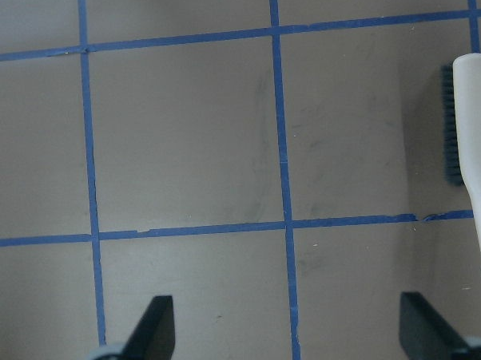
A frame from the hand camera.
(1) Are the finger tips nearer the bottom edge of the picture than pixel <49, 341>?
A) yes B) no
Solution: B
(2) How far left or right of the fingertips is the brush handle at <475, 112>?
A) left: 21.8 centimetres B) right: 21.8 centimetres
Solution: B
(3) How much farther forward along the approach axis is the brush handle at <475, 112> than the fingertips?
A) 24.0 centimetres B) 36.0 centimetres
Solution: A
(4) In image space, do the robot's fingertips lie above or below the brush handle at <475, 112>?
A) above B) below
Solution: B
